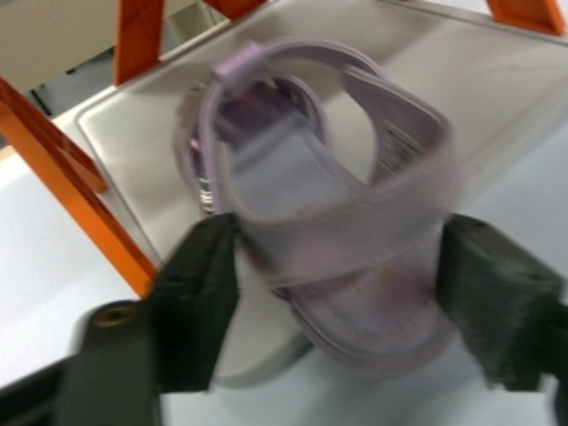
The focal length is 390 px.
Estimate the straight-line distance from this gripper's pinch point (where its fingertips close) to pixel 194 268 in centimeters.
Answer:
4.9

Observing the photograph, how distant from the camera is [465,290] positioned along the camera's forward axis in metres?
0.085

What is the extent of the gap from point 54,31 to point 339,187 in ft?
6.522

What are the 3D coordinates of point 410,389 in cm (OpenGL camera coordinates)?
(4.0, -5.6, -11.9)

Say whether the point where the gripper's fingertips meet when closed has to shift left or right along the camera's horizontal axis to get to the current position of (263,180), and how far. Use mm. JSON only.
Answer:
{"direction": "left", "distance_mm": 25}

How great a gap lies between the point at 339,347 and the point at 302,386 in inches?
1.43

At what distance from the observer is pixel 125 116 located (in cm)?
28.0

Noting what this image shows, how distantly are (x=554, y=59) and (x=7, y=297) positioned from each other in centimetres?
30.8

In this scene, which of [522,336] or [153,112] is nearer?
[522,336]

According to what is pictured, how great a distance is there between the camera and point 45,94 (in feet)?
6.487

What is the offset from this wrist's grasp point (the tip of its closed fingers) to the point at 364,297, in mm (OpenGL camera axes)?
(8, -18, -1)

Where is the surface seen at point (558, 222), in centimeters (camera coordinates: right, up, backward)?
(10.9, -0.4, -14.6)

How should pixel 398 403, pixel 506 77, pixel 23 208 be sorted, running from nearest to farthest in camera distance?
pixel 398 403, pixel 506 77, pixel 23 208

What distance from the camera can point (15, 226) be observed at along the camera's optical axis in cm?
24.2

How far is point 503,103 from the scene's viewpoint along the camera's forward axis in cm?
18.2

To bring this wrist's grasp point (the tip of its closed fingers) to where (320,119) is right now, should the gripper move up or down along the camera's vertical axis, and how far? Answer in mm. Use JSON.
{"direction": "up", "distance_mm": 49}

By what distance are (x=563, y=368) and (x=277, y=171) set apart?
0.401 ft

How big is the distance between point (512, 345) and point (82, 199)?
0.138 metres

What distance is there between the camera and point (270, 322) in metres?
0.142

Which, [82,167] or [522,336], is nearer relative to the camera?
[522,336]

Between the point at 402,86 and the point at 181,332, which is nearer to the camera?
the point at 181,332

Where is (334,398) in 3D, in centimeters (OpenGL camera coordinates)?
(1.7, -6.2, -12.8)

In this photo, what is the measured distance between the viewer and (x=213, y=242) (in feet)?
0.295

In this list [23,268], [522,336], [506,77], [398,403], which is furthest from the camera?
[23,268]

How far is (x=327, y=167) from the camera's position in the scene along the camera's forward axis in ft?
0.536

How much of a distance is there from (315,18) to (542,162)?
213mm

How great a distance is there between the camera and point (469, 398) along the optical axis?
0.116 m
